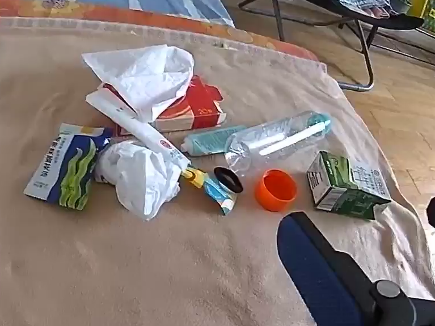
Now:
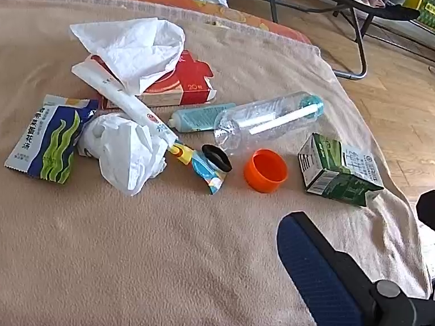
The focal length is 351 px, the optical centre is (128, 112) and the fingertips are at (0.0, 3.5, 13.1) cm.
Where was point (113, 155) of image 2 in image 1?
[129, 182]
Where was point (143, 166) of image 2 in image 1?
[158, 191]
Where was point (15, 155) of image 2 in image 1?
[34, 183]
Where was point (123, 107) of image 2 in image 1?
[137, 134]
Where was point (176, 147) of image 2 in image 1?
[188, 171]
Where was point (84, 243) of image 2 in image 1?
[105, 267]
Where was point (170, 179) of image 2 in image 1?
[184, 202]
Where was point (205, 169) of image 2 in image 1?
[217, 191]
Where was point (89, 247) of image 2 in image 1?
[110, 270]
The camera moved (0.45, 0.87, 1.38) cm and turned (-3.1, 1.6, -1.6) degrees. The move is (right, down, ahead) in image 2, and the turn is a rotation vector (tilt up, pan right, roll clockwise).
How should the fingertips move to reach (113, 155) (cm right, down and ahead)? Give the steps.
Match in image 1: (129, 182)
Lens distortion: small
Without the rotation = (129, 182) rotated by (3.1, -1.6, 1.6) degrees = (118, 162)
Shift in y = 162 − 155 = 7 px, too small to triangulate
Depth by eye ≈ 29.2 cm
Right of the camera = (x − centre x) × depth / focal length = (113 − 128) × 29.2 / 351 = -1.2 cm
Down from the camera = (y − centre y) × depth / focal length = (155 − 112) × 29.2 / 351 = 3.6 cm
Offset = (right, down, depth) − fingertips = (-1.2, 3.6, 29.2) − (0.0, 3.5, 13.1) = (-1.2, 0.1, 16.1) cm
Is that point where the fingertips would close? no
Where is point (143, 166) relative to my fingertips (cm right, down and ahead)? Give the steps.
Match in image 1: (158, 191)
Lens distortion: small
Without the rotation = (158, 191) rotated by (3.1, -1.6, 1.6) degrees = (146, 172)
Shift in y = 172 − 166 = 6 px, too small to triangulate
Depth by eye ≈ 29.4 cm
Right of the camera = (x − centre x) × depth / focal length = (143 − 128) × 29.4 / 351 = 1.3 cm
Down from the camera = (y − centre y) × depth / focal length = (166 − 112) × 29.4 / 351 = 4.5 cm
Offset = (right, down, depth) − fingertips = (1.3, 4.5, 29.4) − (0.0, 3.5, 13.1) = (1.3, 1.0, 16.3) cm
Is that point where the fingertips would close? no
